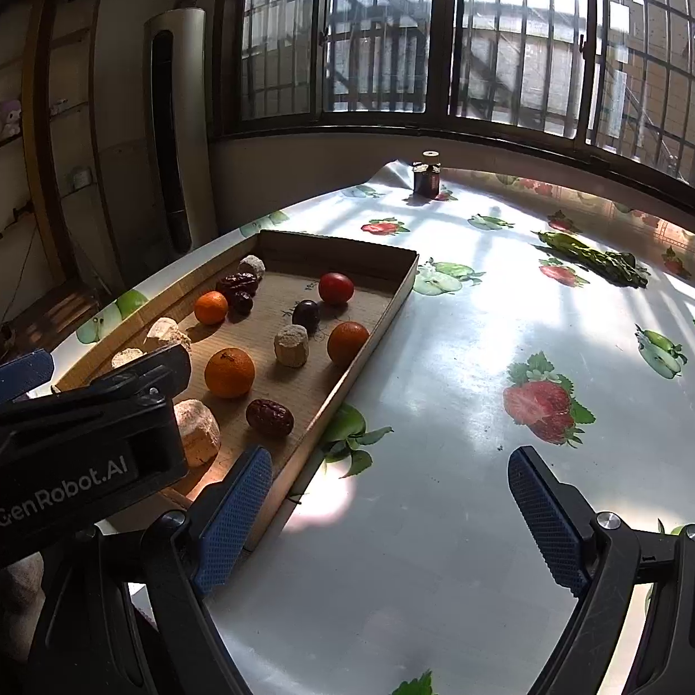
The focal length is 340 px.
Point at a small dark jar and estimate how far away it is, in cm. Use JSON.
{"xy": [427, 178], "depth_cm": 63.4}
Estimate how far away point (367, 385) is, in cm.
23.8
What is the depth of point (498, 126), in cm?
113.3
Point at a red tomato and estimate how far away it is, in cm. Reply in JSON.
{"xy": [335, 288], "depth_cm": 29.5}
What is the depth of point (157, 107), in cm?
109.6
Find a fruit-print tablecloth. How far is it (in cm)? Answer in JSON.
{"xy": [506, 359], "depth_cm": 26.5}
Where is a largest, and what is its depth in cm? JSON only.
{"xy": [229, 372], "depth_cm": 20.1}
